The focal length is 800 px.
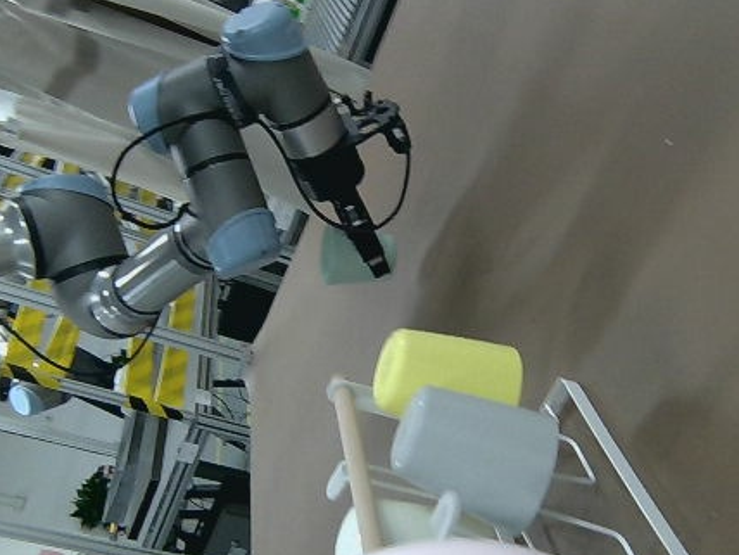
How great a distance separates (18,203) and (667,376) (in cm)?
79.2

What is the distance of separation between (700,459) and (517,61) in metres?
0.566

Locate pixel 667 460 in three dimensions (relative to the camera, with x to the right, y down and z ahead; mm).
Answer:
(185, 114, 490)

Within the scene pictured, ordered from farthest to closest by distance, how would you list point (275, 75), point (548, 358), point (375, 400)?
1. point (275, 75)
2. point (548, 358)
3. point (375, 400)

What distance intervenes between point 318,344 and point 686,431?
0.893 meters

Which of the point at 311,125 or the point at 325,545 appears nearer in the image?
the point at 311,125

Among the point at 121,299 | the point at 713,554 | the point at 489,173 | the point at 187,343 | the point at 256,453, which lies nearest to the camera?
the point at 713,554

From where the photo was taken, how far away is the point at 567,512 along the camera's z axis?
22.28 inches

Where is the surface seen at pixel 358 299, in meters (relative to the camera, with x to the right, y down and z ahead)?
(-0.017, 0.034, 1.202)

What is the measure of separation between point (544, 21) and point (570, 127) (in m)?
0.186

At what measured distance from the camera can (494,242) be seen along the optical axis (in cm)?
82.0

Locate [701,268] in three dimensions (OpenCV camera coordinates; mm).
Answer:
(216, -6, 515)

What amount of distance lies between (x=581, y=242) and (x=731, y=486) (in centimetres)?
27.0

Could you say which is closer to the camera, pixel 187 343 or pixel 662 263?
pixel 662 263

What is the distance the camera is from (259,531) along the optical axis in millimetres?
1320

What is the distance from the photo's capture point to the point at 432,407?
0.462m

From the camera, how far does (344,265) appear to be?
97.7cm

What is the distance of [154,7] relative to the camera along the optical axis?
1.952 meters

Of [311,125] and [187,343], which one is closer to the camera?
[311,125]

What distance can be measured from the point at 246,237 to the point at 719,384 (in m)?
0.503

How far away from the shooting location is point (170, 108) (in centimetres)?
81.8

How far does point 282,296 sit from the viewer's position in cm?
171.1

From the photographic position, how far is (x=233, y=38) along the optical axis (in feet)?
2.620
